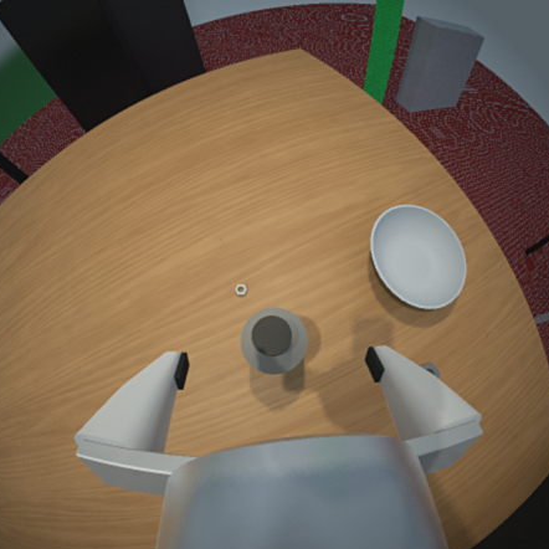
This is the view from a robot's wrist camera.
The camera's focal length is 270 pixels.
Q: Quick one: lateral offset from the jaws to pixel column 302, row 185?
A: right: 6.4cm
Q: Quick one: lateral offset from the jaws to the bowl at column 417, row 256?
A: right: 21.5cm
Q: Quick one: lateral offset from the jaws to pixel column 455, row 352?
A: right: 25.9cm
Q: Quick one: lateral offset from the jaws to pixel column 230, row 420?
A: left: 3.6cm
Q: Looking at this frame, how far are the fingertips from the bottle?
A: 8.7cm
